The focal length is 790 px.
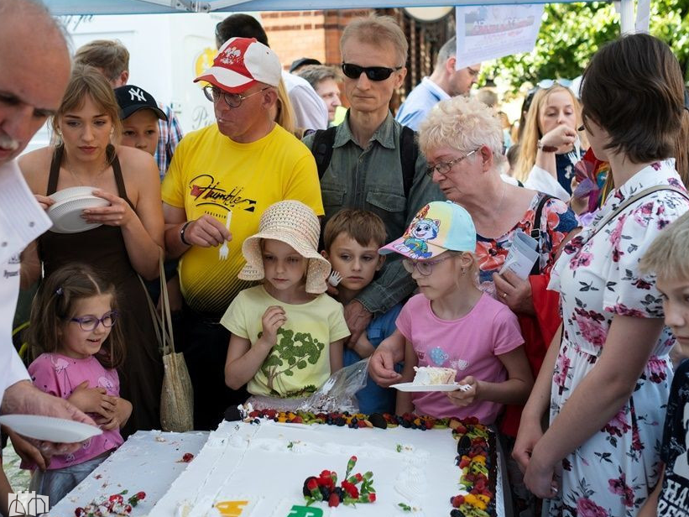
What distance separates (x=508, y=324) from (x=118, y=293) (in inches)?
64.0

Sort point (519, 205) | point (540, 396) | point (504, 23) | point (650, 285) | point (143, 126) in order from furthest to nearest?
point (504, 23) > point (143, 126) > point (519, 205) > point (540, 396) > point (650, 285)

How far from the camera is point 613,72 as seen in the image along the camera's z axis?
88.9 inches

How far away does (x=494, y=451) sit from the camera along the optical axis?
104 inches

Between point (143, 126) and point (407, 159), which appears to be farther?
point (143, 126)

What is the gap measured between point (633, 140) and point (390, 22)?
5.99 ft

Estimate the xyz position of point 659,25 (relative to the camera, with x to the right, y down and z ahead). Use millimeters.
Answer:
(5512, -4079, 13673)

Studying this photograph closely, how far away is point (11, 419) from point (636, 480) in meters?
1.73

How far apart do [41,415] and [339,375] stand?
139 centimetres

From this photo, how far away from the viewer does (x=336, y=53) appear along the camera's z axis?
10634mm

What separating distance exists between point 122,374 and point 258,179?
3.37ft

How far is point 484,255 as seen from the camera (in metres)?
3.18

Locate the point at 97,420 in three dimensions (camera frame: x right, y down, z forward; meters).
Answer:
(-0.94, 0.62, 3.03)

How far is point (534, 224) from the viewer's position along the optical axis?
3107 mm

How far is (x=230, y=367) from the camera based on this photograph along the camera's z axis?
3.27 m

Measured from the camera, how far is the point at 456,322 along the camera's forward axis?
3023 mm

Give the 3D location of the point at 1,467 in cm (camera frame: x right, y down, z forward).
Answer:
(-119, 73, 276)

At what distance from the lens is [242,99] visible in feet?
11.5

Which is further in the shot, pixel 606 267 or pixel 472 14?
pixel 472 14

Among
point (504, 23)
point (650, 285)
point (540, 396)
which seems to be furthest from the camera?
point (504, 23)

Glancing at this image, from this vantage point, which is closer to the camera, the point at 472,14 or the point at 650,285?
the point at 650,285

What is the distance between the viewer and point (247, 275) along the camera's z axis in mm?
3282

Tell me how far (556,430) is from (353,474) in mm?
632
